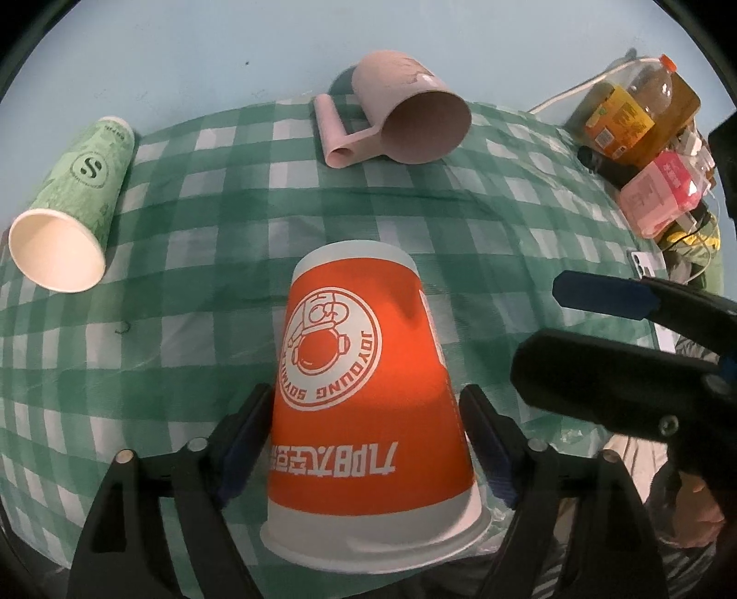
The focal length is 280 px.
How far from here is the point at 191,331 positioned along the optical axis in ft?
0.453

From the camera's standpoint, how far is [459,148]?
22.6cm

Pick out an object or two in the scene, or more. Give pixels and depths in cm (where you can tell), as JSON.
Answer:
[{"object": "pink mug", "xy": [405, 120], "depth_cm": 19.8}, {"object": "green paper cup", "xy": [74, 208]}]

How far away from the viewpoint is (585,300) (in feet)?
0.358

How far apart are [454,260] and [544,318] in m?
0.084

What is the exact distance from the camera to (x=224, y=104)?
197 mm

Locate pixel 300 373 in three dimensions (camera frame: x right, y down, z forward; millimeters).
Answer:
(-21, 20, 87)

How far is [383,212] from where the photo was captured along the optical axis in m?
0.184

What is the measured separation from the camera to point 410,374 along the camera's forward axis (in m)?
0.085

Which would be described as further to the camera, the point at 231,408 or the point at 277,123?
the point at 277,123

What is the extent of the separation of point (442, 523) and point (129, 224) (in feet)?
0.819

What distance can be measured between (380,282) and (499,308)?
0.375 ft

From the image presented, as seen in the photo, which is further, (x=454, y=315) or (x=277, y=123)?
(x=277, y=123)

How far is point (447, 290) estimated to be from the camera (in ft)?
0.568

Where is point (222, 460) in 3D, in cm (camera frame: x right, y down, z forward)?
(-4.2, 4.3, 6.7)

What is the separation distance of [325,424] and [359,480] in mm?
19

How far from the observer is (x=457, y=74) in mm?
228

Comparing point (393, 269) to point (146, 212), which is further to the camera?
point (146, 212)
